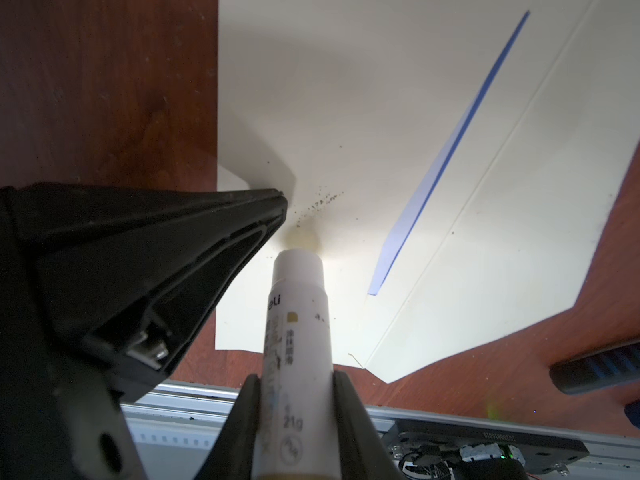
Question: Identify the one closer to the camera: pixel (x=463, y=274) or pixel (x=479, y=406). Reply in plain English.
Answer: That's pixel (x=463, y=274).

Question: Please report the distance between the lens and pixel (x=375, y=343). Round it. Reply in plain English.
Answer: Approximately 19 cm.

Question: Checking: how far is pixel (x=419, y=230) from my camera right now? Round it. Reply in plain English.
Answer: Around 14 cm.

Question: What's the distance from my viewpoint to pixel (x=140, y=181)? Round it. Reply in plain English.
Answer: It's about 11 cm away.

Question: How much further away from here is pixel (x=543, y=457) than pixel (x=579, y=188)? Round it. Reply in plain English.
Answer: 17 cm behind.

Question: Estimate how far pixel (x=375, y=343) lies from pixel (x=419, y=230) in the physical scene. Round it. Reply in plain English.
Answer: Roughly 9 cm in a straight line.

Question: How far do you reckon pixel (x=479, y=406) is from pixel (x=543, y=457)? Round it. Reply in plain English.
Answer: approx 11 cm

